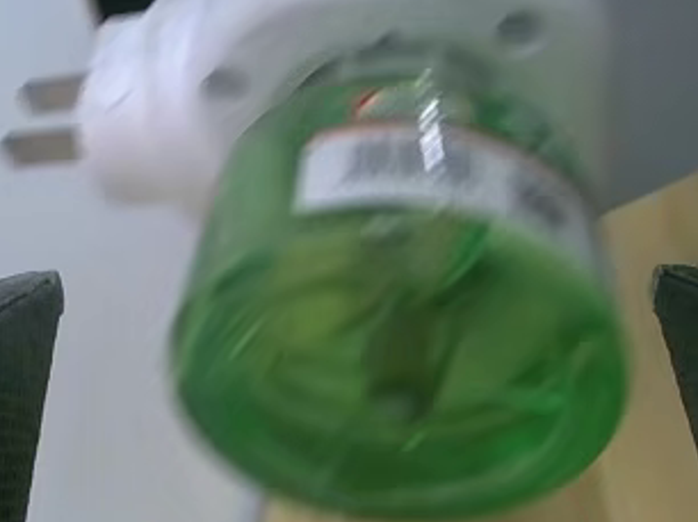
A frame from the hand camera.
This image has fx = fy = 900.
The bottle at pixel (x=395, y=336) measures 2 inches across.
